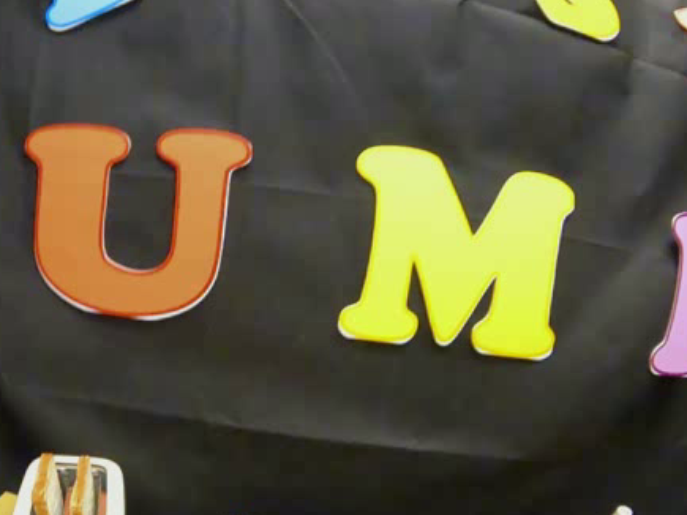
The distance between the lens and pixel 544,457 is 0.715 meters.
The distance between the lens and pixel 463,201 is 0.694 meters.
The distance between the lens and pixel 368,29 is 0.647 meters.
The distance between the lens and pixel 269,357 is 0.669 meters.
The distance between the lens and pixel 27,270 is 0.595 meters.
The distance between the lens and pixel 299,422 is 0.670 meters.
